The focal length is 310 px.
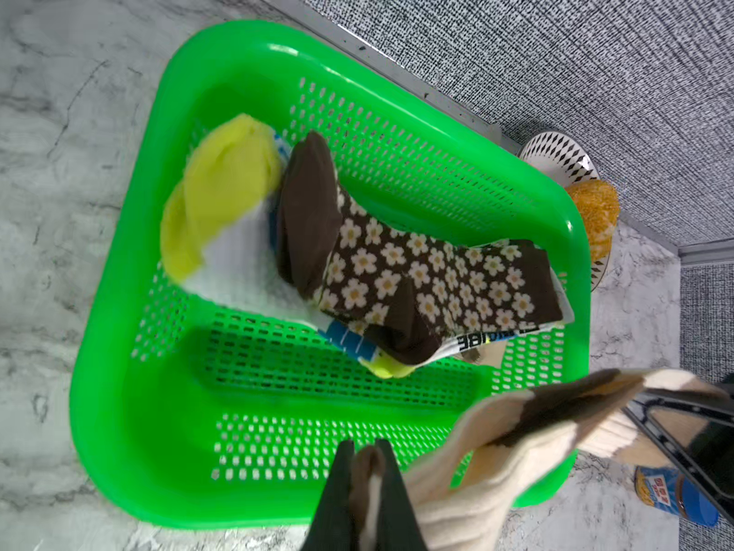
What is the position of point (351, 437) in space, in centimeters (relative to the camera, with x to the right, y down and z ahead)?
(-1.2, 12.0, 24.1)

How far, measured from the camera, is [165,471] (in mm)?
144

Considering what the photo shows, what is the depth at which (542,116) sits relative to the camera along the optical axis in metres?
0.42

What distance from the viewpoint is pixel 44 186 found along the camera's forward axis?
0.20 m

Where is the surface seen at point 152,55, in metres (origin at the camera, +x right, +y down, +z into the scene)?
(-0.165, -0.158, 0.234)

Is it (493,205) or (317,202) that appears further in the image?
(493,205)

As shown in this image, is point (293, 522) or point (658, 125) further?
point (658, 125)

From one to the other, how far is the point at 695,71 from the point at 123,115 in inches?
21.85

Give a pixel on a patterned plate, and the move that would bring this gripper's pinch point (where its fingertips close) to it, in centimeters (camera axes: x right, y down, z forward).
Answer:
(555, 153), offset (25.8, -20.7, 33.4)

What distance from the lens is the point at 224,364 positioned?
234mm

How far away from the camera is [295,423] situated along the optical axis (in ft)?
0.78

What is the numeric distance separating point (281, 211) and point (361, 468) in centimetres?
11.3

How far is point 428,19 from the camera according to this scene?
1.085 ft

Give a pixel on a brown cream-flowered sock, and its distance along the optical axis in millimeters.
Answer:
(408, 272), 242 millimeters

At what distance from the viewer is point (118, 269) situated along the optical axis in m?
0.14

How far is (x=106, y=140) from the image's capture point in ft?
0.71

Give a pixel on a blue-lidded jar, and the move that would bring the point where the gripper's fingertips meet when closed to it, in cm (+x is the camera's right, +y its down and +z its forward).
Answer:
[670, 496], offset (43.8, 24.5, 35.5)

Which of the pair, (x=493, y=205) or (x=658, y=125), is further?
(x=658, y=125)

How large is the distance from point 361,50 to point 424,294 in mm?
271

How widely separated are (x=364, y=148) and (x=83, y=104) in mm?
202
